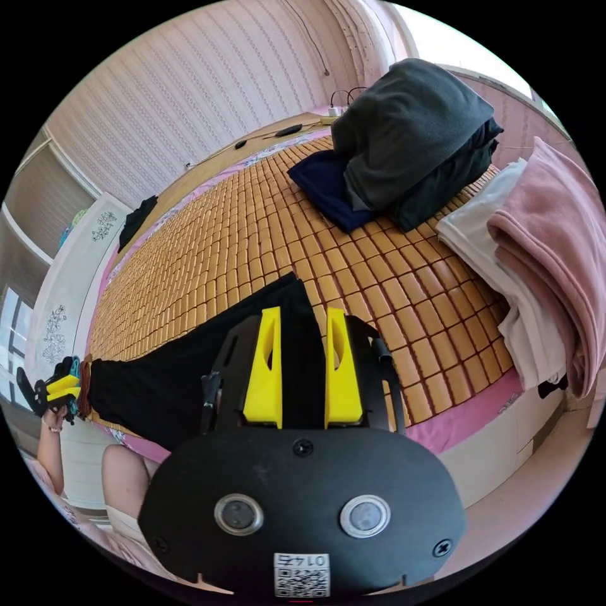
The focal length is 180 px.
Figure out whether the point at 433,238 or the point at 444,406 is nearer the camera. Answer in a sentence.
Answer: The nearer to the camera, of the point at 444,406 and the point at 433,238, is the point at 444,406.
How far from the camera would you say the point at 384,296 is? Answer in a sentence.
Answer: The distance from the camera to the point at 384,296 comes out to 19.6 centimetres.
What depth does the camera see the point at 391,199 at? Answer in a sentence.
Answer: Seen from the camera, the point at 391,199 lies at a depth of 20.0 centimetres.
